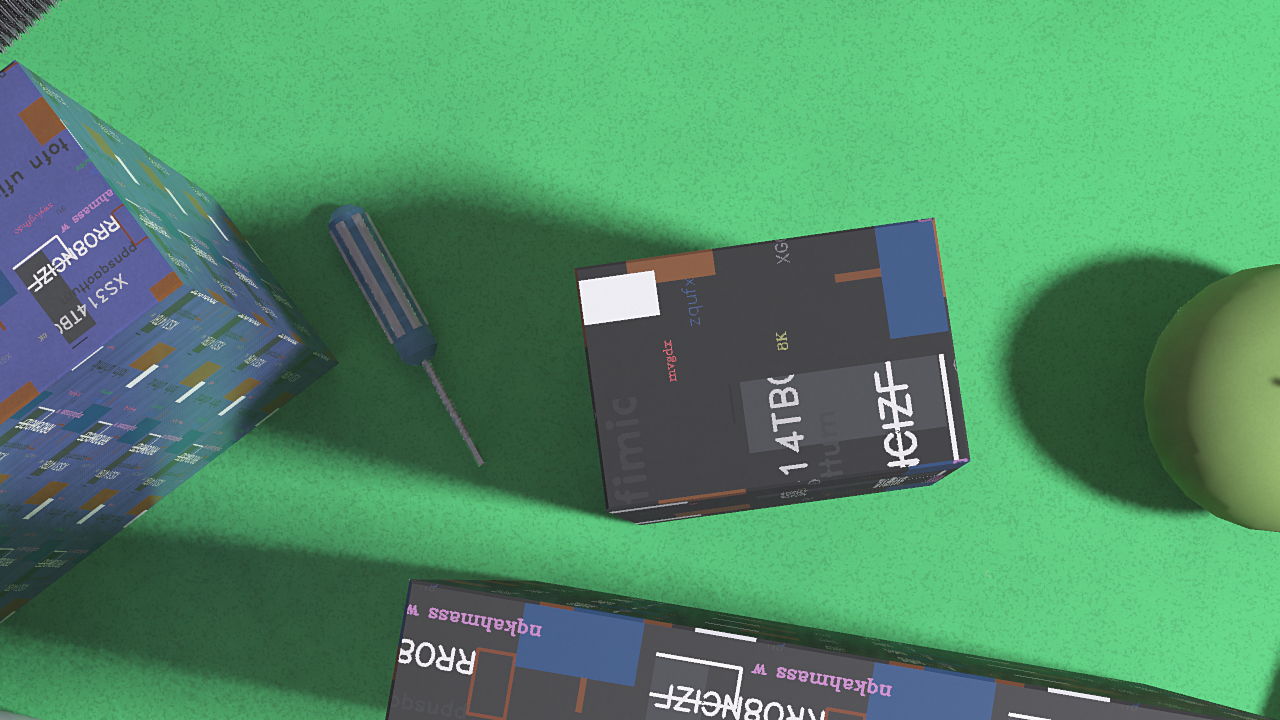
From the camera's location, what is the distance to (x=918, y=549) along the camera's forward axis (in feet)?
2.63

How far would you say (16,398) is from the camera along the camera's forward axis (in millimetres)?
600

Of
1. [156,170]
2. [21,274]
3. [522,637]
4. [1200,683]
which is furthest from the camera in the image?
[1200,683]

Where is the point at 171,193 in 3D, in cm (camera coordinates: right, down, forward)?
(-13.5, -4.8, 71.6)

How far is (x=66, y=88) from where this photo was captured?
2.725ft

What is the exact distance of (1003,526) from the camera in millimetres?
801

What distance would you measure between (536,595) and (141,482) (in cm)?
23.3

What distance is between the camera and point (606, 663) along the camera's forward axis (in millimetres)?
523

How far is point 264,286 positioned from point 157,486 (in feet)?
0.25

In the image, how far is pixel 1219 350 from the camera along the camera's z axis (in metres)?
0.73

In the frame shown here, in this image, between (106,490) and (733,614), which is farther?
(733,614)

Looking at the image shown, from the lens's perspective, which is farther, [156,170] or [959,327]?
[959,327]

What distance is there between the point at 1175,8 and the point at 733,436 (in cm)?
26.3

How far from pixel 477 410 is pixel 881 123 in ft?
0.53

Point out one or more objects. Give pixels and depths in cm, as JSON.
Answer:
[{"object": "box", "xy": [772, 373], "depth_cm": 64.6}]

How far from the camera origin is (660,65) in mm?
821

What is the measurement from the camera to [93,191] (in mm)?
603

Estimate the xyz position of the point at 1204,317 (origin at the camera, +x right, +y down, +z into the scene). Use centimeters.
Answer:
(16.9, -1.3, 74.5)
